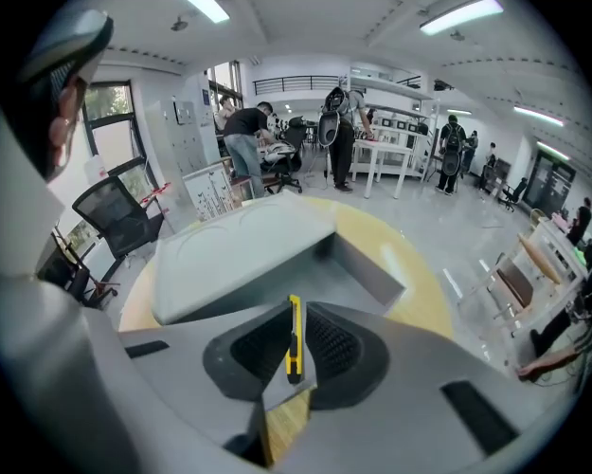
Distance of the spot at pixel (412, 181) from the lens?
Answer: Its depth is about 2539mm.
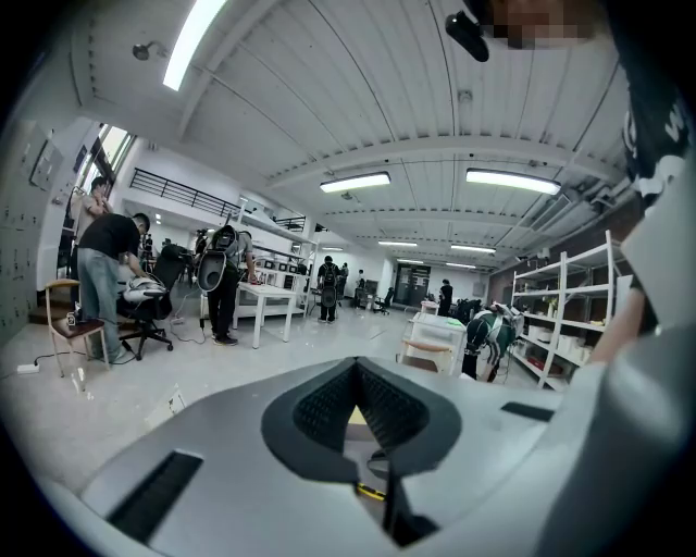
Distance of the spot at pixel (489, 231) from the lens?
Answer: Its depth is about 3369mm.
